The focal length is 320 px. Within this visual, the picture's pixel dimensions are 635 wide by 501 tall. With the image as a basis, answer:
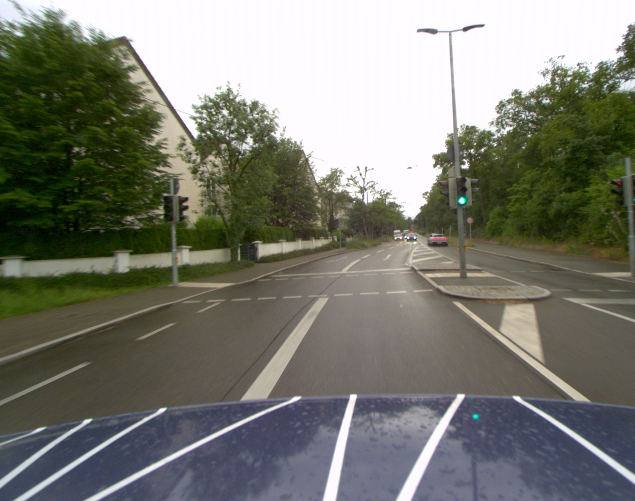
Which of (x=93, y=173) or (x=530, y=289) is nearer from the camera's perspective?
(x=530, y=289)

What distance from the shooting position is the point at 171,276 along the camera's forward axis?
541 inches

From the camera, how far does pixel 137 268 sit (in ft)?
42.5

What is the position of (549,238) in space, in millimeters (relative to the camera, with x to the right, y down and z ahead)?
(19981, -1043, 24996)

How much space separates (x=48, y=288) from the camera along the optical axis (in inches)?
432

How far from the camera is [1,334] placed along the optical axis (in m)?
7.15

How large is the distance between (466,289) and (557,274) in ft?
17.8

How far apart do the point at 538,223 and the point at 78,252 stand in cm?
3044

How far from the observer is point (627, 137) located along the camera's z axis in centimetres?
1969

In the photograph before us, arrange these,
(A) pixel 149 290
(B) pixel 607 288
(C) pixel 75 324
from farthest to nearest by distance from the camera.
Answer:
(A) pixel 149 290 → (B) pixel 607 288 → (C) pixel 75 324

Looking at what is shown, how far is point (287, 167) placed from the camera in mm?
28618

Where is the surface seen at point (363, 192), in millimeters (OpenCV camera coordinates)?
(7011, -8609, 45873)

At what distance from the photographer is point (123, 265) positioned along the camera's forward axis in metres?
12.5

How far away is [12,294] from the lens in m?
10.4

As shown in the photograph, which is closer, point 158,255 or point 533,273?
point 533,273

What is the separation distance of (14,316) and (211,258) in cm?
845

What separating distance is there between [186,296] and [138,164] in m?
4.77

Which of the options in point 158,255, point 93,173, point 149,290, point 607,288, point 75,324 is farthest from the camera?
point 158,255

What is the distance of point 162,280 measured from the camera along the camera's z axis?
13126mm

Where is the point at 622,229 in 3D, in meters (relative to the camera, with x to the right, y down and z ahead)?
(14.53, -1.00, 13.45)

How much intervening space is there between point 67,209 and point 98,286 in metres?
2.95

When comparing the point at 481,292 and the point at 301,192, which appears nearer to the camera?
the point at 481,292

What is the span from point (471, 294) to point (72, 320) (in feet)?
30.7
